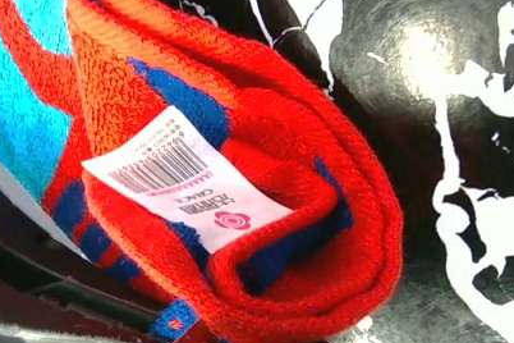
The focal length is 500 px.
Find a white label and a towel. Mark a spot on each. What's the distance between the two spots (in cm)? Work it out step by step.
White label: pixel (166, 169), depth ≈ 11.8 cm
Towel: pixel (58, 60), depth ≈ 15.7 cm
Offset across the image ≈ 5.7 cm
Depth offset = 15.7 - 11.8 = 3.9 cm
Straight-line distance = √(offset across the image² + depth offset²) = √(5.7² + 3.9²) = 6.9 cm
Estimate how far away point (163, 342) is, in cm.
16.1
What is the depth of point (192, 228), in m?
0.115
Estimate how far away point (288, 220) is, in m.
0.110
